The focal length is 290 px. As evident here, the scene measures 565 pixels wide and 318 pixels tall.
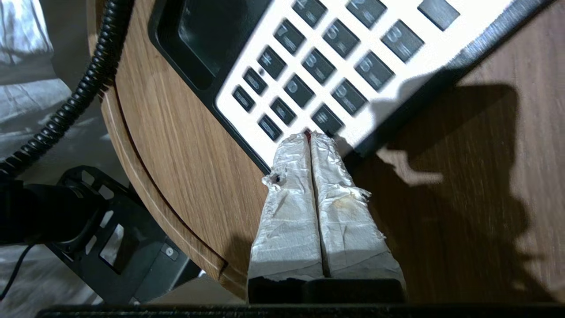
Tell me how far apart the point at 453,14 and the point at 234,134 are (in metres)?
0.116

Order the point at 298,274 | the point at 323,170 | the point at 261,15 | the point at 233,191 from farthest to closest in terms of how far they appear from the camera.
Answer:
the point at 233,191 → the point at 261,15 → the point at 323,170 → the point at 298,274

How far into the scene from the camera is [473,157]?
145mm

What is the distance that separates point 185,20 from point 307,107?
101mm

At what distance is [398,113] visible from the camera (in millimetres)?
119

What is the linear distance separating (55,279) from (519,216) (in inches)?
32.13

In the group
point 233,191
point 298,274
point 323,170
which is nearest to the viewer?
point 298,274

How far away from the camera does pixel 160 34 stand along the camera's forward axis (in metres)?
0.175

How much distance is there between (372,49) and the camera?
0.380 ft

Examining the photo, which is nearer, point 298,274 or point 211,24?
point 298,274

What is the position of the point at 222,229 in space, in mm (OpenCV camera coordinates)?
(-50, 54, 226)

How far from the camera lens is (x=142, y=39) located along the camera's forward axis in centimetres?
22.1

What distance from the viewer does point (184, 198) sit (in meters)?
0.236

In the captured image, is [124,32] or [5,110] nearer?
[124,32]

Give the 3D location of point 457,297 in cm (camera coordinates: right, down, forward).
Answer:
(9.8, 7.7, 16.0)

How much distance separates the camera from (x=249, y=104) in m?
0.153

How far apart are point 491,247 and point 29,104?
1.772 feet

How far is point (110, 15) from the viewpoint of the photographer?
0.709ft

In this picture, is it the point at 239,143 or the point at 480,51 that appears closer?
the point at 480,51

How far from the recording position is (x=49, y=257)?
58.4cm

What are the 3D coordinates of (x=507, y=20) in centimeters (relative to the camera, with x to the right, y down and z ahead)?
(7.4, -4.7, 9.4)

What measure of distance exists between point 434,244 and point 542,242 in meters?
0.048

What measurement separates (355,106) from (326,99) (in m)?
0.014
